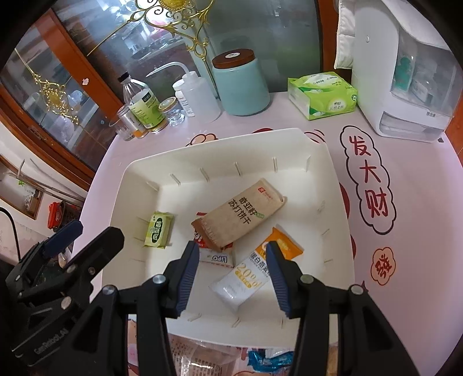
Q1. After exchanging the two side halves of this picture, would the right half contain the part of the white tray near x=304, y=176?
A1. No.

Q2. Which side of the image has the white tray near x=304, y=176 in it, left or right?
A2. Right.

